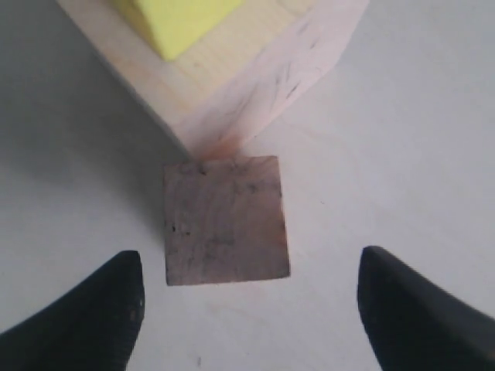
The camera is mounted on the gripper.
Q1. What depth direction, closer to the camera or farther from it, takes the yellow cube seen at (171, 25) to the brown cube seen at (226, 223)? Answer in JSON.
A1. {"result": "farther"}

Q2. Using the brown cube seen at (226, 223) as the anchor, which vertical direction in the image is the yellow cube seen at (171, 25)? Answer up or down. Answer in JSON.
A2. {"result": "up"}

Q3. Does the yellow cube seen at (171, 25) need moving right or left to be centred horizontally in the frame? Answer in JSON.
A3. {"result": "right"}

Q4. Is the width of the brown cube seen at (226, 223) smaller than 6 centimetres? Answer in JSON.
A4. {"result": true}

